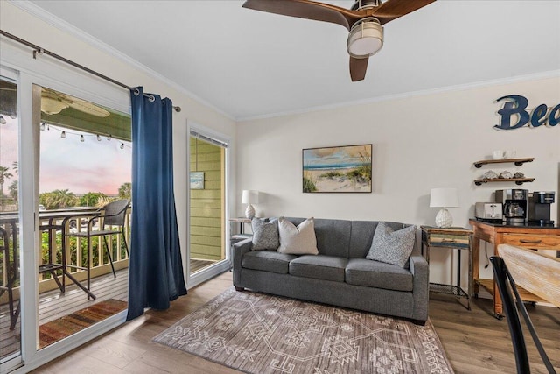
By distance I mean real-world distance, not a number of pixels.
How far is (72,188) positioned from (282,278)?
2.36 m

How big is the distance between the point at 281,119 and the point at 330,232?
6.63 feet

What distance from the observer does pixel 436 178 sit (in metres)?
3.25

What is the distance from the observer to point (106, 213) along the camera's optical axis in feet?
9.32

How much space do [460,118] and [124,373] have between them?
169 inches

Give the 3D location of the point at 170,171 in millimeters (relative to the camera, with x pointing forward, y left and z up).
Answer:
(2850, 1266, 182)

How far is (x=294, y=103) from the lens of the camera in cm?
375

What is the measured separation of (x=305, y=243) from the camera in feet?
10.5

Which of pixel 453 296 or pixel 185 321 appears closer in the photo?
pixel 185 321

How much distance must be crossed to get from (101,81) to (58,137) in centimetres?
63

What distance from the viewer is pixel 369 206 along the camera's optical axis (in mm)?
3551

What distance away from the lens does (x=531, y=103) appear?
2.89 metres

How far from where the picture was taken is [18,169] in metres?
1.77

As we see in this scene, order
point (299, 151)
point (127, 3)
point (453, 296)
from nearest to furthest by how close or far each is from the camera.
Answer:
point (127, 3) → point (453, 296) → point (299, 151)

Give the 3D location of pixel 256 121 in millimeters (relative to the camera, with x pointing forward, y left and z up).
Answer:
(4336, 407, 1151)

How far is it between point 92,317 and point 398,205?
374 cm

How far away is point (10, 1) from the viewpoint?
170 cm

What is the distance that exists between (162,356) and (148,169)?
1733 millimetres

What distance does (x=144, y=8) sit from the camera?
1849mm

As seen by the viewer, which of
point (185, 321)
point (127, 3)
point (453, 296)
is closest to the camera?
point (127, 3)

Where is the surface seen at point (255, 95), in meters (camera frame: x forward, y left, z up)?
(3.48, 0.34, 1.28)

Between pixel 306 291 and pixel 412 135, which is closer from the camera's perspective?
pixel 306 291

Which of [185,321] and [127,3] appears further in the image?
[185,321]
